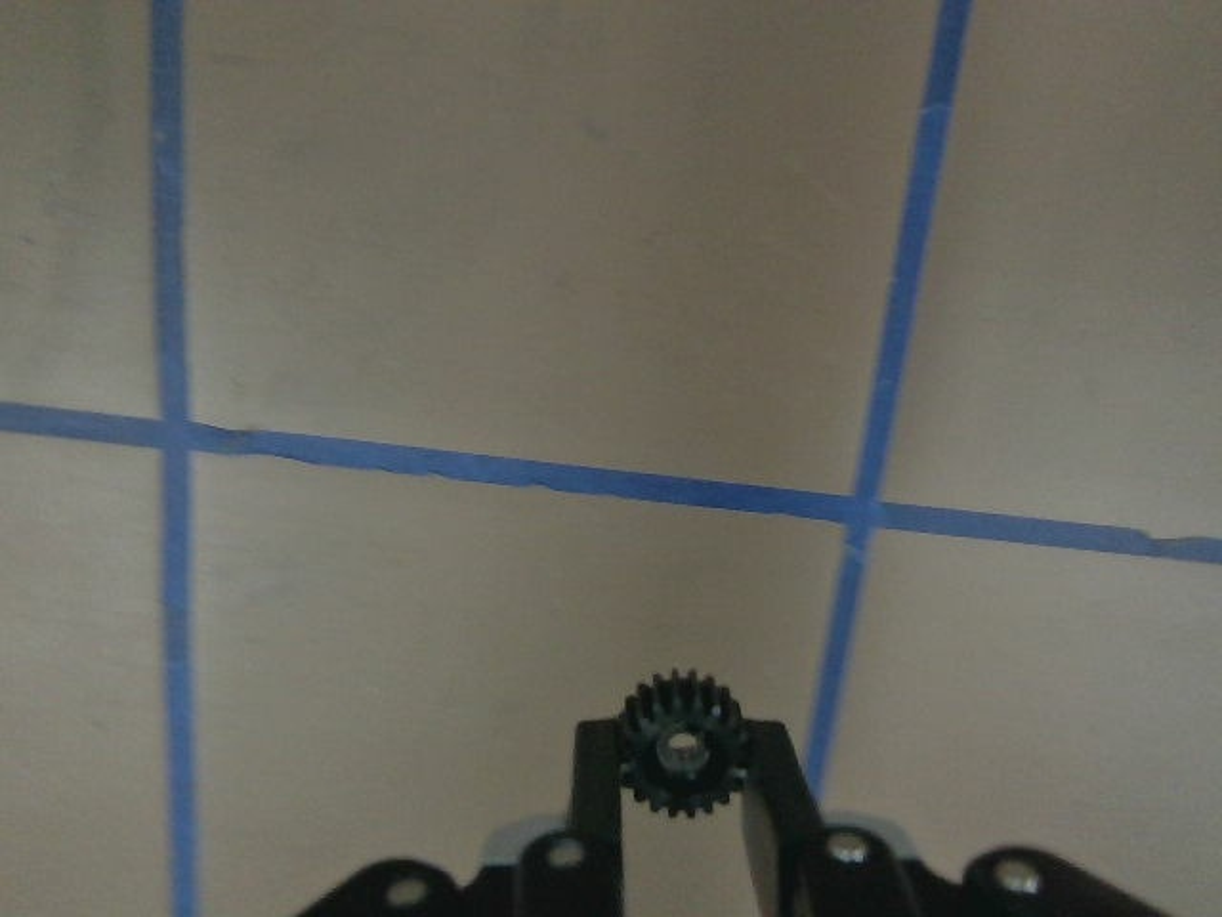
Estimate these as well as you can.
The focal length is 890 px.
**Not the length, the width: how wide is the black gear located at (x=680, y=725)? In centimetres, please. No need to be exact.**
2

